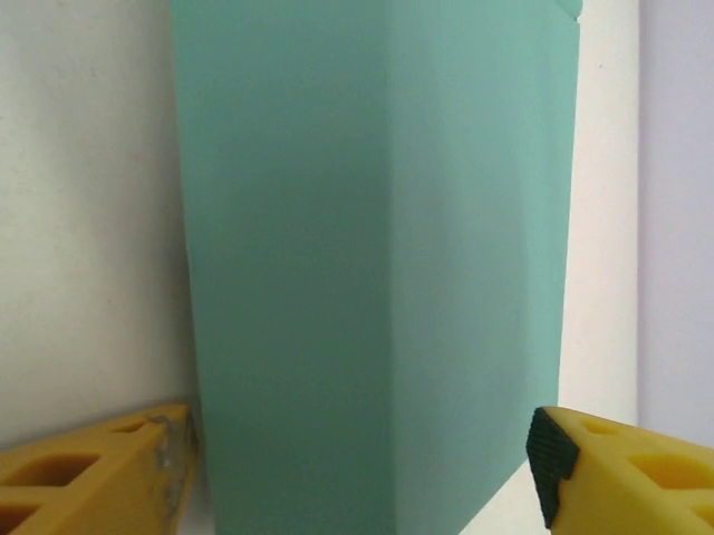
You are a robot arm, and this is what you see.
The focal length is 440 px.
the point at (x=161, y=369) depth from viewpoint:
9.4 centimetres.
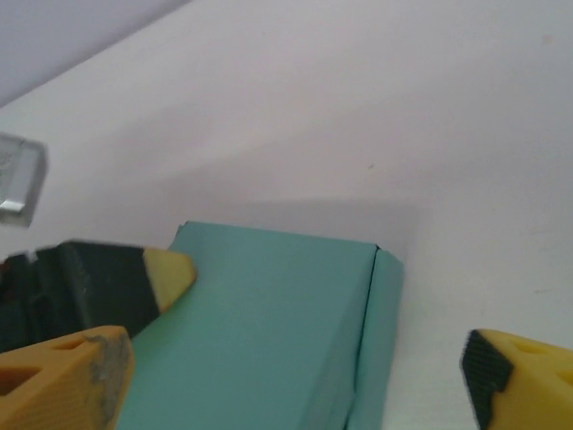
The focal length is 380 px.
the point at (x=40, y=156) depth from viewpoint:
21.8 centimetres.
